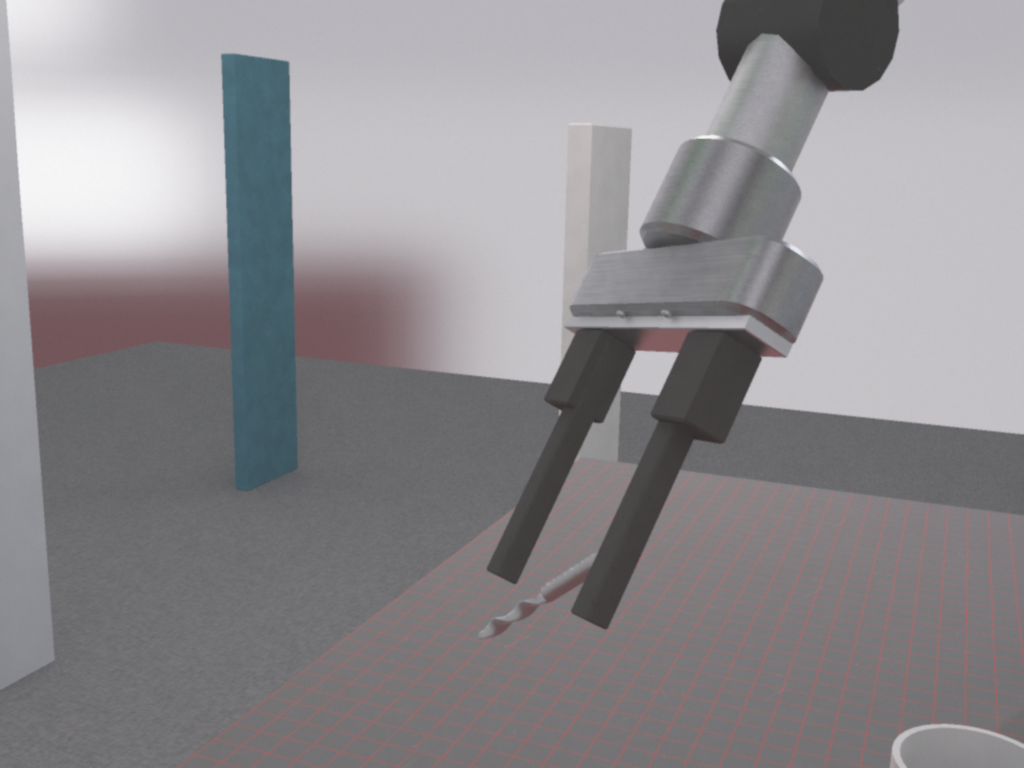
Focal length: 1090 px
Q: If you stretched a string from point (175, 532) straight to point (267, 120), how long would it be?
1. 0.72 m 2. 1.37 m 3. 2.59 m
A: 2. 1.37 m
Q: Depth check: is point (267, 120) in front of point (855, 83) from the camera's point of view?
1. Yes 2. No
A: 2. No
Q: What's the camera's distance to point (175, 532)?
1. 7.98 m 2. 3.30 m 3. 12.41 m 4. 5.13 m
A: 2. 3.30 m
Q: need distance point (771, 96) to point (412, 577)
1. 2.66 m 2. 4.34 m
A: 1. 2.66 m
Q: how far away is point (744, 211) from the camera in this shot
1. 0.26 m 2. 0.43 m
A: 2. 0.43 m
